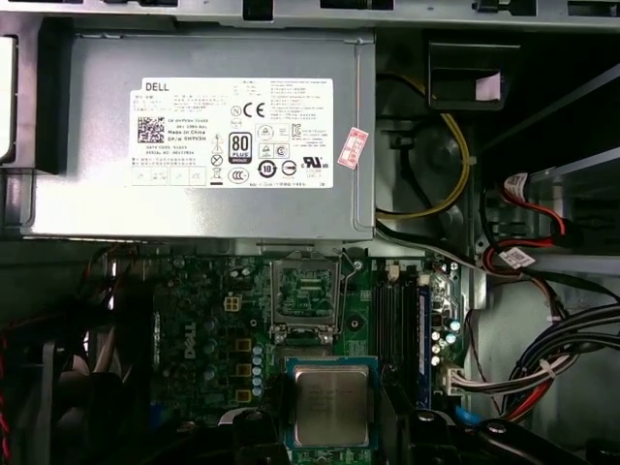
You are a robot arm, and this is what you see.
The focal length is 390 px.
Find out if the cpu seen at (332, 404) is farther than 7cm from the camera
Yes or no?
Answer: yes
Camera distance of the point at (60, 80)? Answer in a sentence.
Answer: I'd estimate 14.3cm.
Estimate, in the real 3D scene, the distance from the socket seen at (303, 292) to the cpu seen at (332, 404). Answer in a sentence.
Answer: My estimate is 13.7cm.
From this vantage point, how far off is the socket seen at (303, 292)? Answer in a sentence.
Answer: I'd say 28.5cm.
